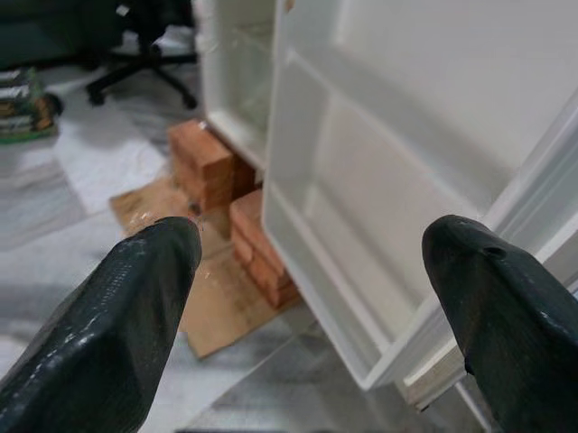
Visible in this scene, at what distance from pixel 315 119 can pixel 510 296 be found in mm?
510

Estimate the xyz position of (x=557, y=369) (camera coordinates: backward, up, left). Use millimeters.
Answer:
(-57, -24, -41)

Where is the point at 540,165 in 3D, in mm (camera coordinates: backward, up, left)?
(-226, 31, -154)

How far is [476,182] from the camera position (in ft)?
0.994

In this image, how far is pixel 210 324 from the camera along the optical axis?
2.839 ft

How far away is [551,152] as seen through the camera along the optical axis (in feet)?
0.718

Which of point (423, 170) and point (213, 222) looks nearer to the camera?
point (423, 170)

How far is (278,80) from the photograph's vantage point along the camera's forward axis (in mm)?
500

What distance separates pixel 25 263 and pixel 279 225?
70.9 cm

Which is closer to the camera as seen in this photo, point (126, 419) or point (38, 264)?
point (126, 419)

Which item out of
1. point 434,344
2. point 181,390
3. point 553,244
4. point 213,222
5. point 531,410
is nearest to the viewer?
point 531,410

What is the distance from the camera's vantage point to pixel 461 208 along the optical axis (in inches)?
11.70

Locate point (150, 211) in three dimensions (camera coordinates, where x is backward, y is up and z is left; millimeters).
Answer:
(-1093, 14, 418)

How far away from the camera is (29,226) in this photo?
1.010 m

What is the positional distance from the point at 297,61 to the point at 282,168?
0.188m

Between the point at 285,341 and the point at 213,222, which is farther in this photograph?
the point at 213,222

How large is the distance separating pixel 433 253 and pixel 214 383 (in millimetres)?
803

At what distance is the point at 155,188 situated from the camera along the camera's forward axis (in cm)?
116.2

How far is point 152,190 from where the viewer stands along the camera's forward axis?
1155mm

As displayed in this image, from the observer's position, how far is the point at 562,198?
25.6 centimetres

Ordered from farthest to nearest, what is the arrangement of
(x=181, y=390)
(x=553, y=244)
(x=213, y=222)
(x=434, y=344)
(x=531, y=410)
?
(x=213, y=222), (x=181, y=390), (x=434, y=344), (x=553, y=244), (x=531, y=410)

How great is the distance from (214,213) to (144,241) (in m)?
1.037

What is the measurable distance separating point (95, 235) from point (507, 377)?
1107mm
